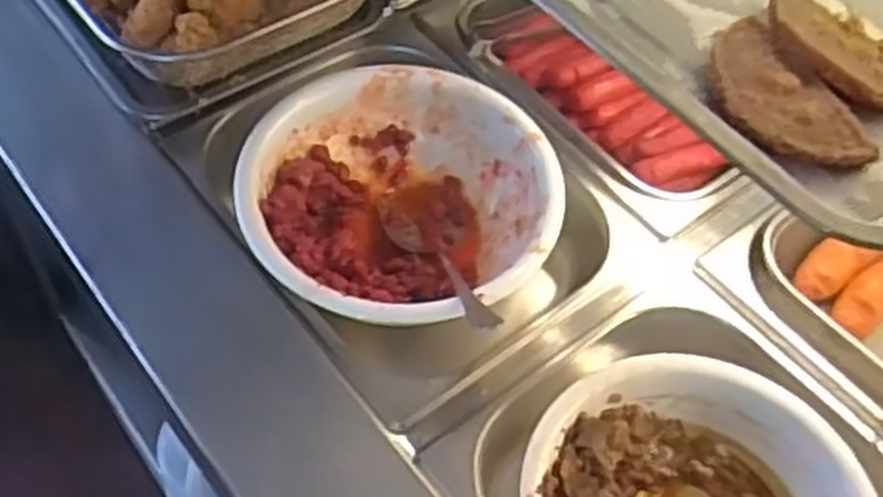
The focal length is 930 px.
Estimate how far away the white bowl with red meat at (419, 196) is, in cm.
74.6
